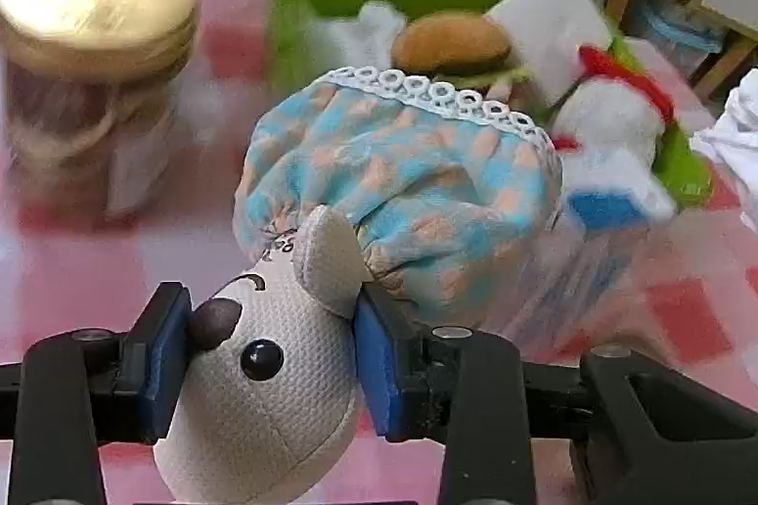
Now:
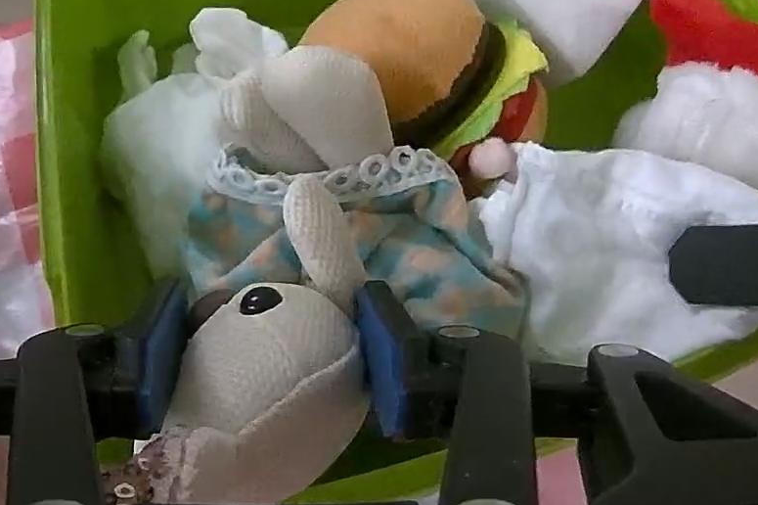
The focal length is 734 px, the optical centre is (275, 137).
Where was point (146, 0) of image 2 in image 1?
out of view
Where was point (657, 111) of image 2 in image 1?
[573, 97]
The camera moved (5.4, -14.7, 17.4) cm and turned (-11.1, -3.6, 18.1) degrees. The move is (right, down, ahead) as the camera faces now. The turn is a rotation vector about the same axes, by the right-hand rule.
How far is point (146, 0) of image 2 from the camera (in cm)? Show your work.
Same point in image 1: out of view, so can't triangulate
Depth by eye ≈ 27.3 cm
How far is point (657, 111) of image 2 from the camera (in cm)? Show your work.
Same point in image 1: (573, 97)
Lens distortion: too large to triangulate
Depth by eye ≈ 20.3 cm
